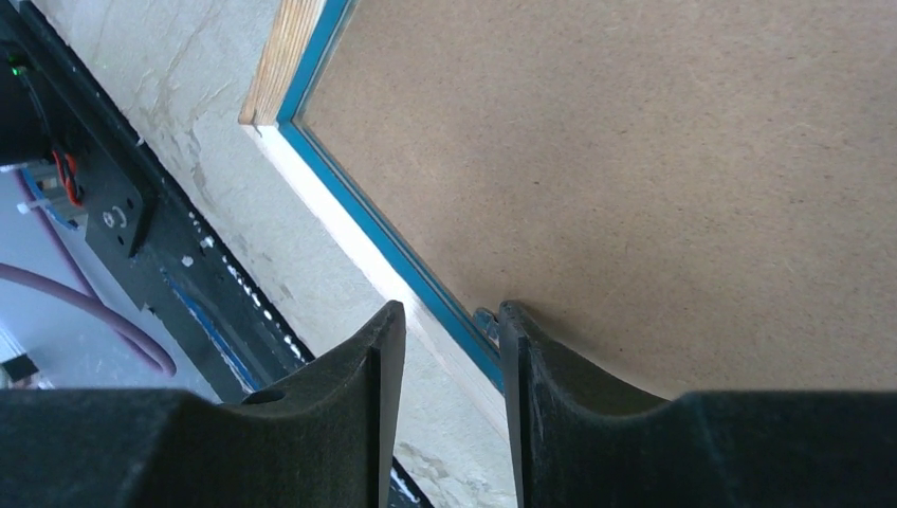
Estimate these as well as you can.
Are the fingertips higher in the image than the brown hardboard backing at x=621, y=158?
No.

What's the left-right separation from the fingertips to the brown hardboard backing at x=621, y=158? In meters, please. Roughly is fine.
Right by 0.04m.

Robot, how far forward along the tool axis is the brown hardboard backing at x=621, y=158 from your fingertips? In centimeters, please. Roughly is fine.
1cm.

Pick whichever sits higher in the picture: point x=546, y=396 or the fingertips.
The fingertips.

